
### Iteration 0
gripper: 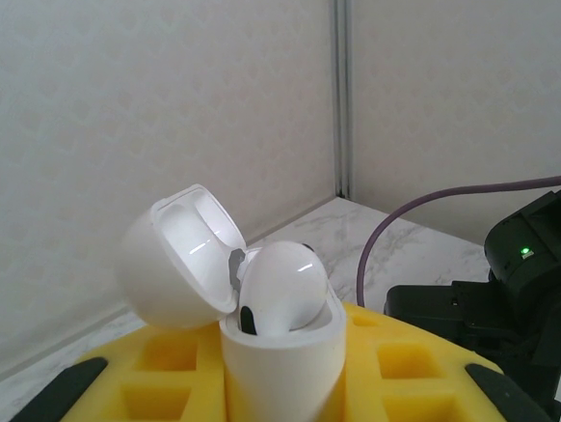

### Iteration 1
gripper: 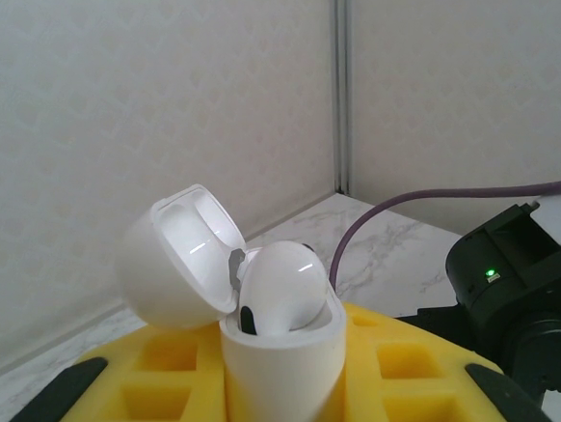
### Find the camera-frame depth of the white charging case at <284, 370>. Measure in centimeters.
5 centimeters

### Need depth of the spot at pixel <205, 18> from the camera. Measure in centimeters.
61 centimeters

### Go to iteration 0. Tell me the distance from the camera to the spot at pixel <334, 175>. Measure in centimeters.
99 centimeters

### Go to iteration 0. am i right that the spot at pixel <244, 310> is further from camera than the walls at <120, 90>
nope

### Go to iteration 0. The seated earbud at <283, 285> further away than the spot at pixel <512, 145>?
nope

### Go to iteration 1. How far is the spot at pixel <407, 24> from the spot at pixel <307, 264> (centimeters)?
80 centimeters

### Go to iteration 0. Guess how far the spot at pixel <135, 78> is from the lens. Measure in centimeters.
57 centimeters

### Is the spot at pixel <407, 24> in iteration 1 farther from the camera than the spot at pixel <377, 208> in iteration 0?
nope

